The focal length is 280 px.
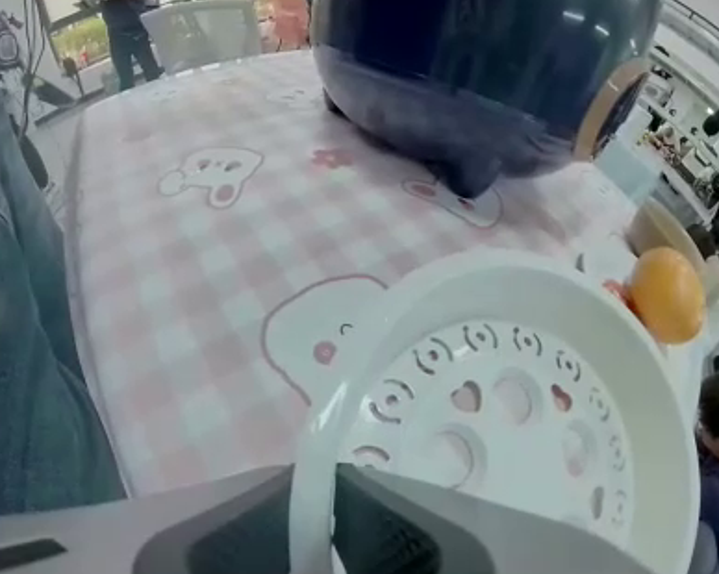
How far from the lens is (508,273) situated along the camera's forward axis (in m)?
0.15

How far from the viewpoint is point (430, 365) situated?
5.46 inches

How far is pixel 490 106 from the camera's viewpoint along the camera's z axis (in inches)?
6.41

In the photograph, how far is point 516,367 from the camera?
15.0 cm

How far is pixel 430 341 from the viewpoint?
14.2cm

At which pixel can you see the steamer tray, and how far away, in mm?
(532,419), 142 mm

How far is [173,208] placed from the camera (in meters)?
0.19

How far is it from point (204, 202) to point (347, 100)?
142 millimetres

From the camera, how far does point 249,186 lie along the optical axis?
8.28 inches

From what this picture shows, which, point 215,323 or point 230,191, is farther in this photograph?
point 230,191

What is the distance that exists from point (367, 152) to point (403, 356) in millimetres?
202

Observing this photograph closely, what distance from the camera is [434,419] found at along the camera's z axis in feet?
0.43

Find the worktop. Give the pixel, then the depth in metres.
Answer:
(182, 271), 0.157 metres

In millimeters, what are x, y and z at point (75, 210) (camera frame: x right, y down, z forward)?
(-251, -82, 179)

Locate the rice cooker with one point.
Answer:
[477, 12]

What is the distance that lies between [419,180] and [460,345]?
0.519 feet

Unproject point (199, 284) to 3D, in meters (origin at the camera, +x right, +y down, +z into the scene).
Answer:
(-0.097, -0.004, 0.154)

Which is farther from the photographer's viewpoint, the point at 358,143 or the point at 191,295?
the point at 358,143

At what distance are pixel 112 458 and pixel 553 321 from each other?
0.26 meters

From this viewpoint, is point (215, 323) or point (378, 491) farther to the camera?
point (215, 323)
